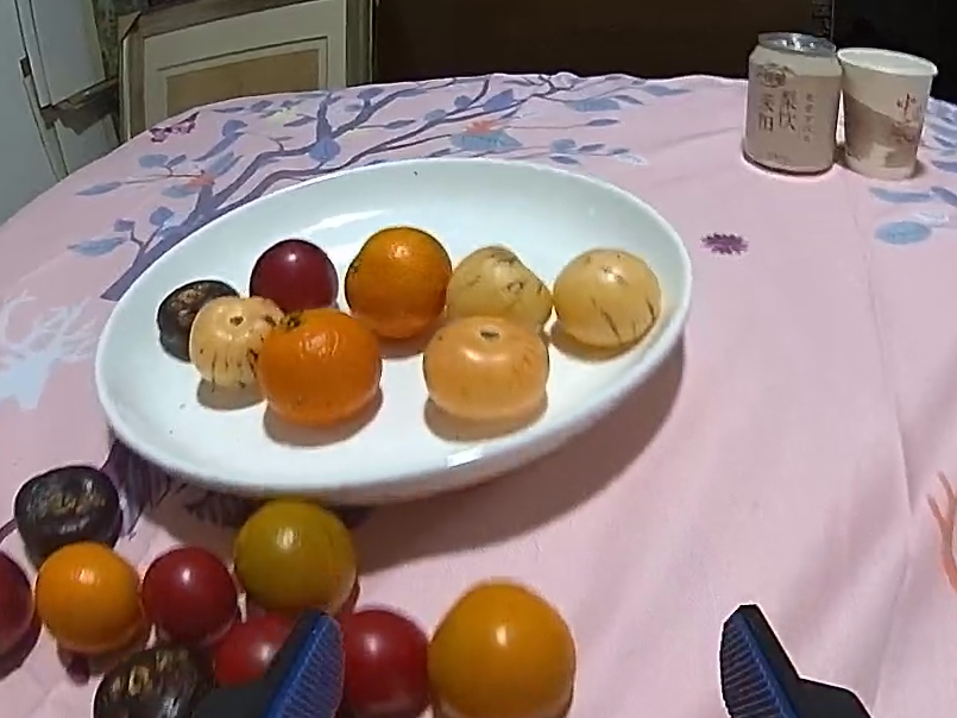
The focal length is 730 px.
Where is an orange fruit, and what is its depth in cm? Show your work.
Pixel: (322, 366)
Endpoints: (310, 310), (328, 425)
Size in pixels = √((328 − 310)² + (425 − 310)²) = 116 px
True size ≈ 4.2 cm
Depth = focal length × true size ÷ size in pixels = 730 × 4.2 ÷ 116 = 26.4 cm
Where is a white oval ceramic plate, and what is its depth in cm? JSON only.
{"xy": [540, 211], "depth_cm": 37.2}
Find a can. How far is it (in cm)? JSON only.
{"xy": [791, 65], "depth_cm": 41.2}
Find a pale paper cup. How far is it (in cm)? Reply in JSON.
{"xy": [883, 87], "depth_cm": 40.8}
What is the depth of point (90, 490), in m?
0.235
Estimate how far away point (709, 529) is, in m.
0.229
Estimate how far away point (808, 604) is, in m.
0.198
